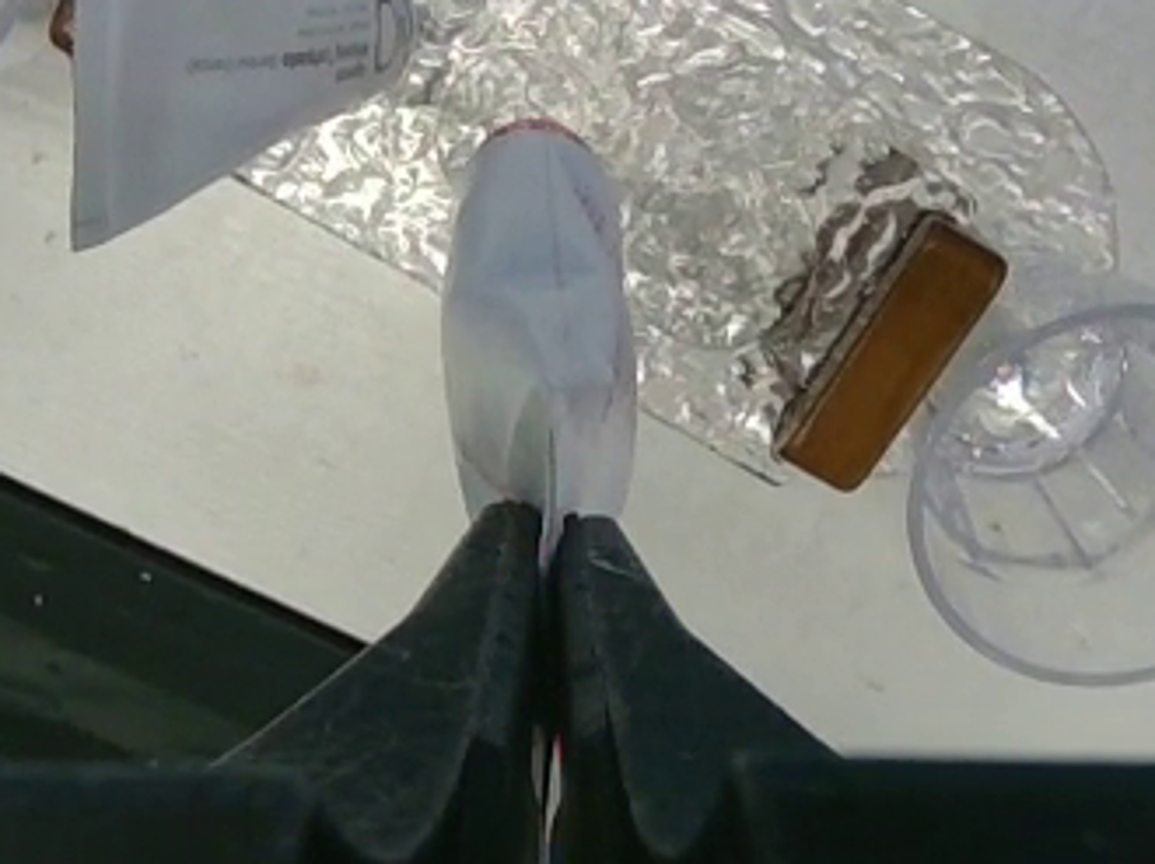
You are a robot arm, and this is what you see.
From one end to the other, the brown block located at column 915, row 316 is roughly 6 centimetres.
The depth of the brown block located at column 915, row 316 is 28 centimetres.
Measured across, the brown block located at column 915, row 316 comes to 2 centimetres.
